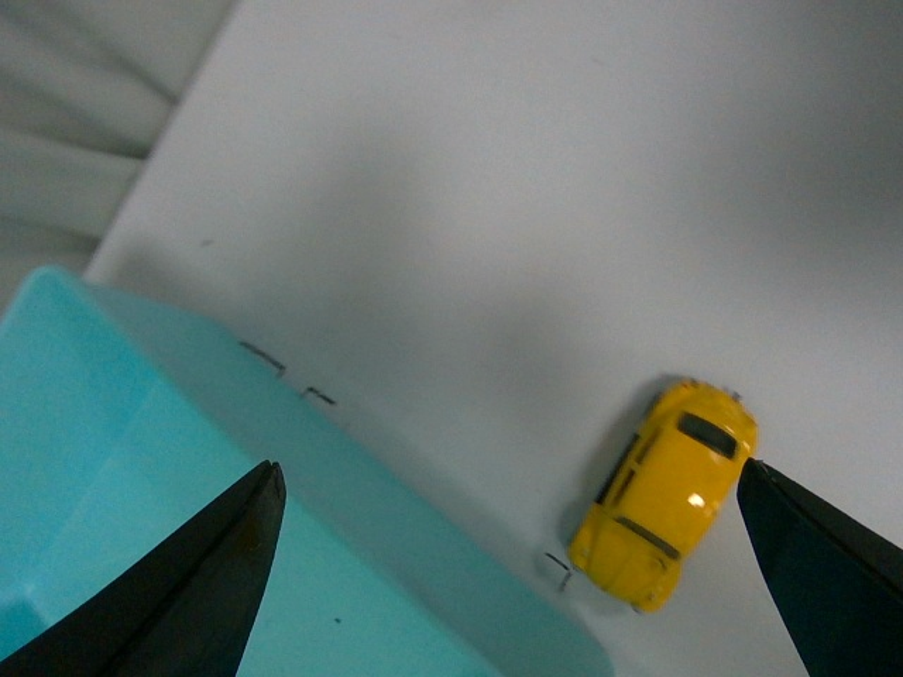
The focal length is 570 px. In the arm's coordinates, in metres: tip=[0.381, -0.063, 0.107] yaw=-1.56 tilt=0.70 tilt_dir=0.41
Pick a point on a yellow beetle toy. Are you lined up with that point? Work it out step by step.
Yellow beetle toy: pixel (668, 492)
Spot straight below the gripper: (582, 433)
Offset right in the image ~ 0.038 m
Offset up in the image ~ -0.021 m
Image right, in the arm's axes = (cos(yaw), sin(yaw)) = (cos(-1.56), sin(-1.56)) = (0.011, -1.000)
Image up, in the arm's axes = (-sin(yaw), cos(yaw)) = (1.000, 0.011)
Move = offset right * image right + offset up * image up = 0.038 * (0.011, -1.000) + (-0.021) * (1.000, 0.011) = (-0.021, -0.038) m
Target = tip + move = (0.381, -0.063) + (-0.021, -0.038) = (0.360, -0.101) m
Distance to move = sqrt((-0.021)**2 + (-0.038)**2) = 0.043 m
Lined up (within 0.02 m)? 0.043 >= 0.02, so no
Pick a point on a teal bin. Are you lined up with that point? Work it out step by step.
Teal bin: pixel (127, 466)
Spot straight below the gripper: (582, 433)
Offset right in the image ~ -0.283 m
Offset up in the image ~ -0.030 m
Image right, in the arm's axes = (cos(yaw), sin(yaw)) = (cos(-1.56), sin(-1.56)) = (0.011, -1.000)
Image up, in the arm's axes = (-sin(yaw), cos(yaw)) = (1.000, 0.011)
Move = offset right * image right + offset up * image up = -0.283 * (0.011, -1.000) + (-0.030) * (1.000, 0.011) = (-0.033, 0.283) m
Target = tip + move = (0.381, -0.063) + (-0.033, 0.283) = (0.348, 0.220) m
Distance to move = sqrt((-0.033)**2 + 0.283**2) = 0.285 m
Lined up (within 0.02 m)? 0.285 >= 0.02, so no
